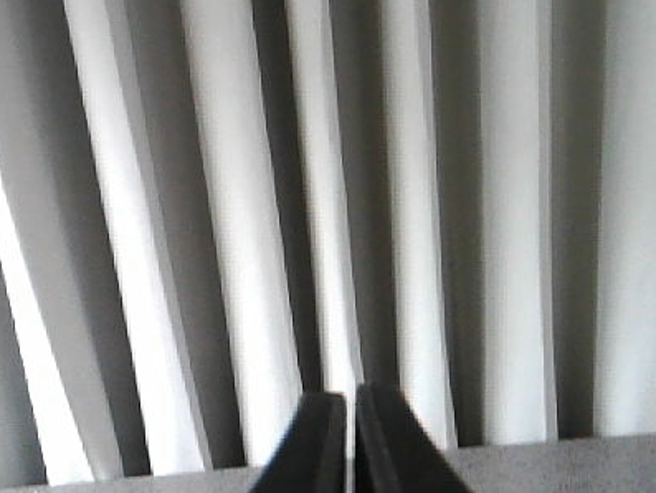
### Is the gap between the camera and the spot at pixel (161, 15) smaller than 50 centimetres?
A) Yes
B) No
B)

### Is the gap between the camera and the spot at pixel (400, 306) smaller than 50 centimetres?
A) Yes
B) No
B)

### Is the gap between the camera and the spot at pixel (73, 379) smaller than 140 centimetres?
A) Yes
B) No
A)

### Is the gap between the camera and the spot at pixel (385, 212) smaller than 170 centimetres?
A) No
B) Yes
B)

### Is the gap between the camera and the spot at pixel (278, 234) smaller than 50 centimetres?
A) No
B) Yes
A)

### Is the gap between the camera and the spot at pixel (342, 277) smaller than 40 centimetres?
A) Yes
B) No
B)

